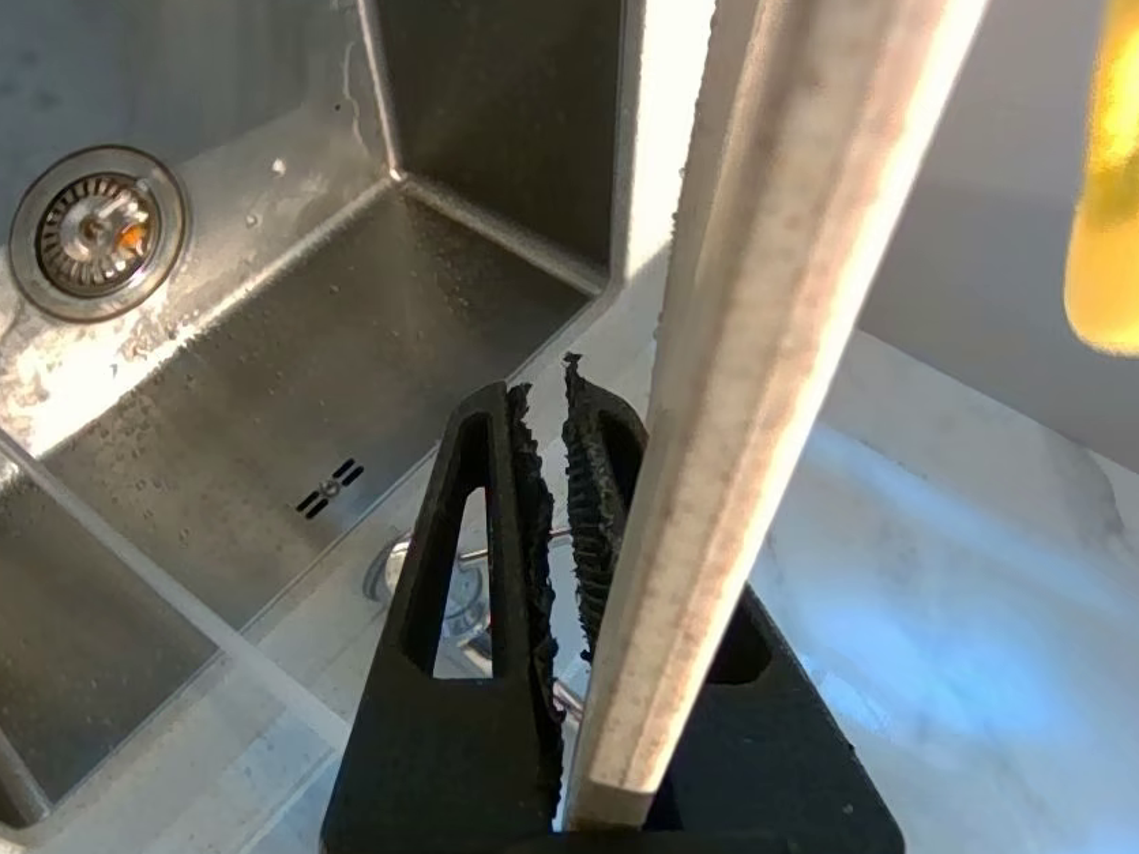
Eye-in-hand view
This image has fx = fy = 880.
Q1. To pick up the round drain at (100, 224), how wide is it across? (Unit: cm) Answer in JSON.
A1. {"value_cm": 11.5}

